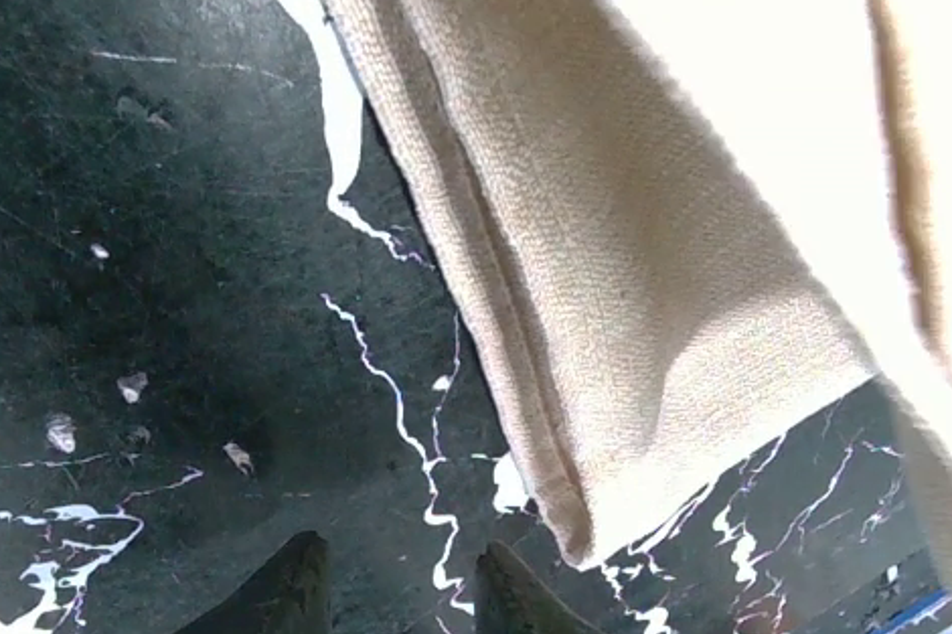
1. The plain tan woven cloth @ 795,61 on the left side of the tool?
Nope
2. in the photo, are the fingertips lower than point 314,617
Nope.
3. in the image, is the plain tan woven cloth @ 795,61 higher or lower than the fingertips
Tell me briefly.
The plain tan woven cloth @ 795,61 is higher in the image.
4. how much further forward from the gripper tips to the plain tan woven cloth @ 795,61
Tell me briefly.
The plain tan woven cloth @ 795,61 is 0.042 metres ahead.
